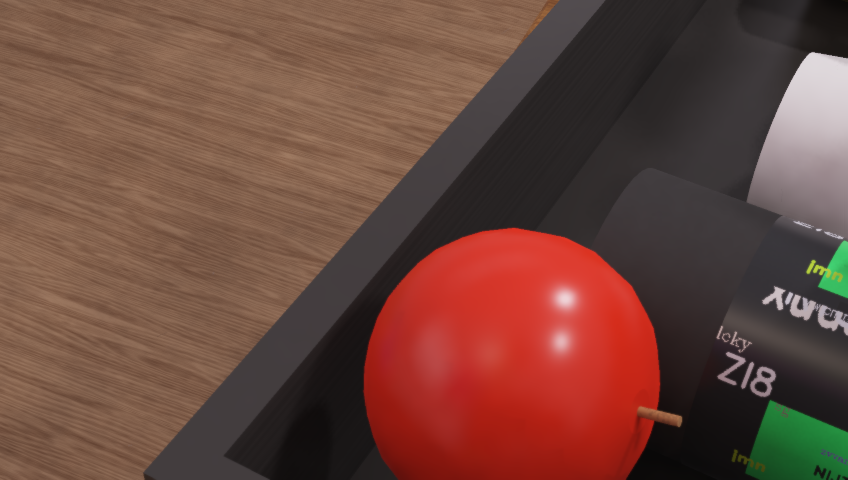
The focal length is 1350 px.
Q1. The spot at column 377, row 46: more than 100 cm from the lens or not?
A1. Yep

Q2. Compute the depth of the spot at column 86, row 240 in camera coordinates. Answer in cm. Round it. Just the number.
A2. 149

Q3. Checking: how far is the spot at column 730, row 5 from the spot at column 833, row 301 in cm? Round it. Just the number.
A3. 25

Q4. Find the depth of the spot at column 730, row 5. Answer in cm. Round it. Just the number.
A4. 57

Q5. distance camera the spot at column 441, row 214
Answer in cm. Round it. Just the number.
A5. 38

